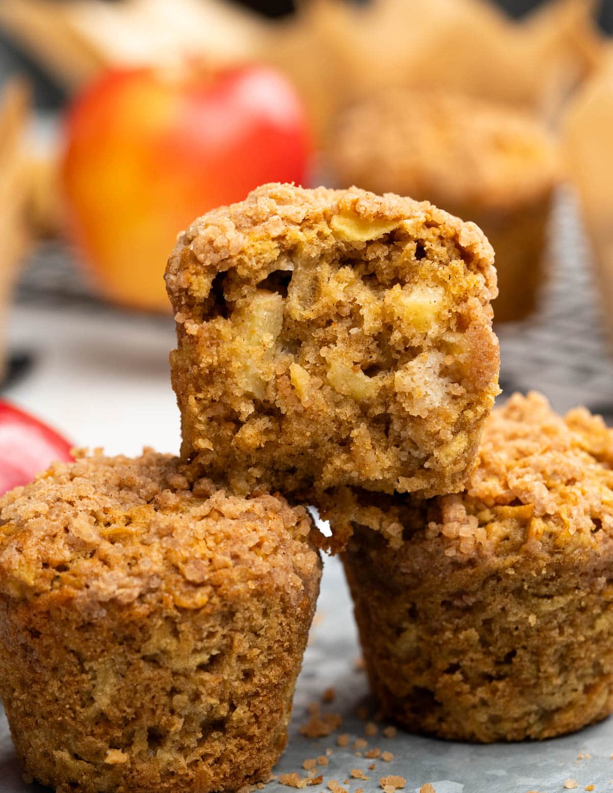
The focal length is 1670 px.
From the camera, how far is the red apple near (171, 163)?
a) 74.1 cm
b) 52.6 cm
b)
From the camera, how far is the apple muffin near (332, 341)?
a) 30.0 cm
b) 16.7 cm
a)
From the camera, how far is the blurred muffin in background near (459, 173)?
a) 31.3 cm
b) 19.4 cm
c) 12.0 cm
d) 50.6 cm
d)
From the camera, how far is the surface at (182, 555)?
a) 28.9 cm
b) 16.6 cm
a)
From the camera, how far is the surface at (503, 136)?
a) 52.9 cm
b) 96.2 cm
a)
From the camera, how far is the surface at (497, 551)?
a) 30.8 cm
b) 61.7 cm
a)
